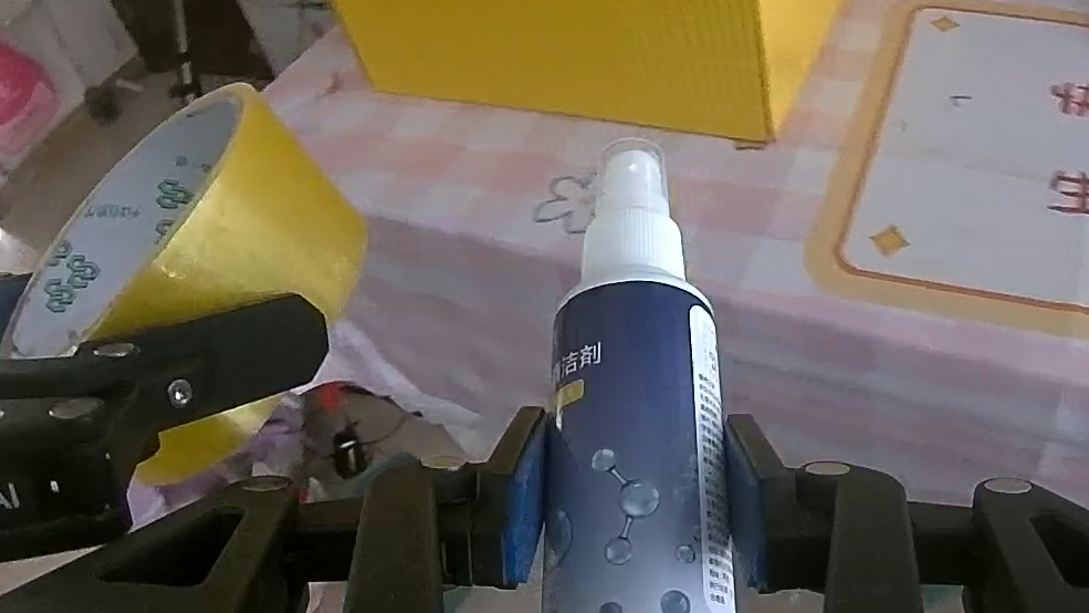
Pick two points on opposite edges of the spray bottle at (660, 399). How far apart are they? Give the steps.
Actual span: about 2.6 cm
Edge pixels: (555, 399), (720, 399)
Span in the image = 720 - 555 = 165 px
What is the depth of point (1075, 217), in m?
0.281
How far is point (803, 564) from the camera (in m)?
0.088
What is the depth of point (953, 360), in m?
0.255
